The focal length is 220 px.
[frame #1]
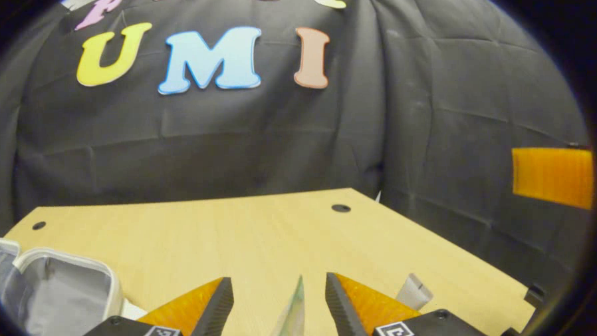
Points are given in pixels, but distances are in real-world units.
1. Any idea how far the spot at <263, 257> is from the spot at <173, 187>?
about 0.618 m
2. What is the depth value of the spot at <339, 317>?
about 0.088 m
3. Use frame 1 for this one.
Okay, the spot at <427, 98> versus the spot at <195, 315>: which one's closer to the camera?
the spot at <195, 315>
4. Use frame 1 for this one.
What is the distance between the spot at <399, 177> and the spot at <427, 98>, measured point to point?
about 0.467 m
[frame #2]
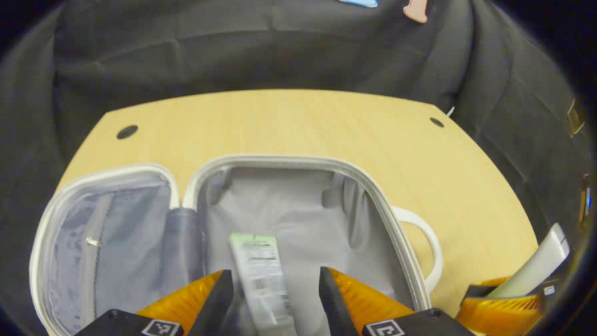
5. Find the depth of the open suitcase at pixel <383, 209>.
about 0.247 m
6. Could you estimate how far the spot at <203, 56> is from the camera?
about 0.640 m
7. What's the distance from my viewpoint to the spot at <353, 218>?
about 0.280 m
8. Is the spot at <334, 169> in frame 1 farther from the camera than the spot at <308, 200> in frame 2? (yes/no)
yes
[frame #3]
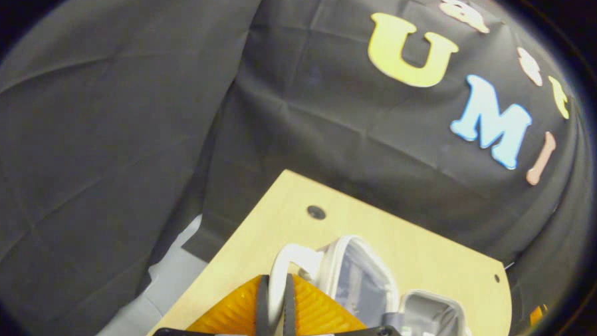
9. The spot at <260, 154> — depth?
about 1.062 m
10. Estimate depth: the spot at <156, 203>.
about 0.747 m
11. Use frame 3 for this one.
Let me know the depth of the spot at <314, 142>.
about 0.959 m
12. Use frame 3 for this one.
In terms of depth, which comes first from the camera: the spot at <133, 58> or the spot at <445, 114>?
the spot at <133, 58>
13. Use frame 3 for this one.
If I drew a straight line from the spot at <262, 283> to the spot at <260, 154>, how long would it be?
about 0.976 m
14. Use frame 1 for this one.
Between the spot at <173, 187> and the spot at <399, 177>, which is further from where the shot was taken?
the spot at <399, 177>
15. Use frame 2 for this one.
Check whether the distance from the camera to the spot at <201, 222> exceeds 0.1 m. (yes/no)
yes
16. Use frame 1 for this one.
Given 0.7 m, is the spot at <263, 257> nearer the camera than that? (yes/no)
yes
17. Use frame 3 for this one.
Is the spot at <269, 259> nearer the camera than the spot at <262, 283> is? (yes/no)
no
